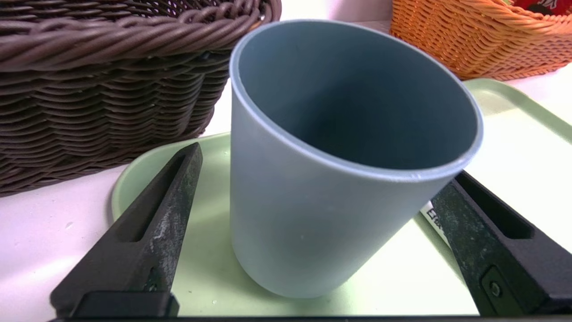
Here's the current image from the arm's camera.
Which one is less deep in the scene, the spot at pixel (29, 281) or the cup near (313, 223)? The cup near (313, 223)
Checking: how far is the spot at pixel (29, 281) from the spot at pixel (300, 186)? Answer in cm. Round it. 14 centimetres
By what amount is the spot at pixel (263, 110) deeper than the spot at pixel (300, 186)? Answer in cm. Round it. 4 centimetres
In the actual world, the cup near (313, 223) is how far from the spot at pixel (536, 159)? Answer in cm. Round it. 27 centimetres
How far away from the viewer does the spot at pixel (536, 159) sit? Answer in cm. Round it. 25 centimetres
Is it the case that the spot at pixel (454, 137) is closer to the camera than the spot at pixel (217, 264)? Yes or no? Yes
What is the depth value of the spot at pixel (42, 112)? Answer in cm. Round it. 11 centimetres
